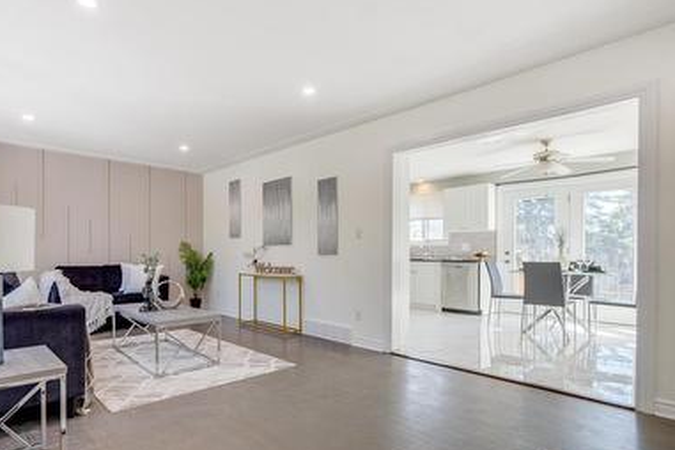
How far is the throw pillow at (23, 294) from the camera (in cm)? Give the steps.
Opposite edges: (3, 298), (43, 298)
True size ≈ 30.9 cm
Size in pixels = 43 − 3 = 40 px
Focal length ≈ 390 px
Depth = focal length × true size / size in pixels = 390 × 30.9 / 40 = 301.3 cm
